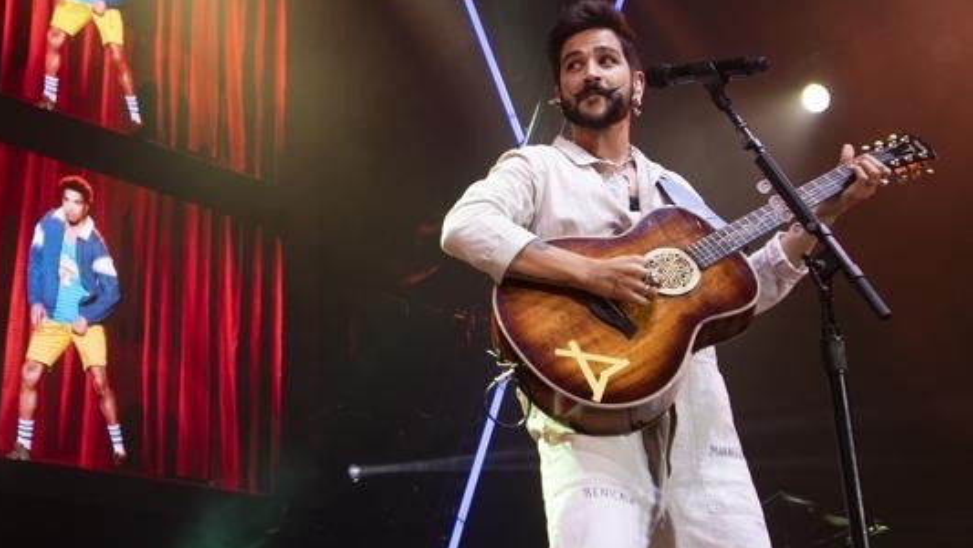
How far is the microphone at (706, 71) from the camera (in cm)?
310.9
